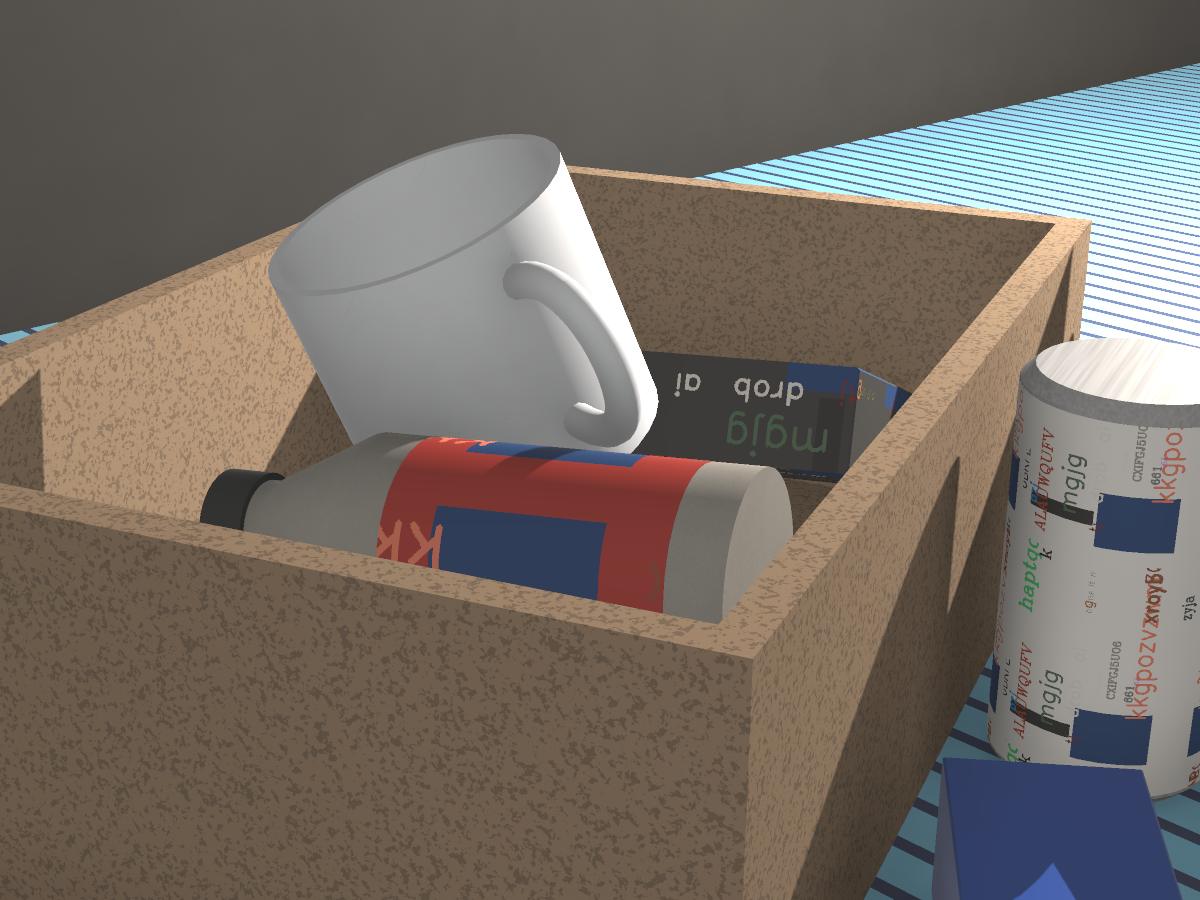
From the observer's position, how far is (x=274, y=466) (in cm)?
66.1

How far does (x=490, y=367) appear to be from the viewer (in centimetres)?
51.0

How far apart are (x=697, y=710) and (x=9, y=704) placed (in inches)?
7.05

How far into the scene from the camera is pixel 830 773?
434mm

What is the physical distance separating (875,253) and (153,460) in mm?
285

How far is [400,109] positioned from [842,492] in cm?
69.7

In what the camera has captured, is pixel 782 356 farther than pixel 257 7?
No

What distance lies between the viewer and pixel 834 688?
42.5 centimetres

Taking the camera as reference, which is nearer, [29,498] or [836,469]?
[29,498]

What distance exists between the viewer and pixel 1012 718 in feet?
1.780

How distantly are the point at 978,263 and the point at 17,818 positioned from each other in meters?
0.404

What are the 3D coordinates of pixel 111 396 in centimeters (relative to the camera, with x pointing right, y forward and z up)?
(-14.9, 56.8, 1.6)

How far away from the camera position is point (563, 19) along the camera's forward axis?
115.3 centimetres

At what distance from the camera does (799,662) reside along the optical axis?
39.3 cm

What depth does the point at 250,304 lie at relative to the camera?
24.84 inches

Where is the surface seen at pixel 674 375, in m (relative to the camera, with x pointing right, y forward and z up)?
(0.025, 0.637, 0.025)
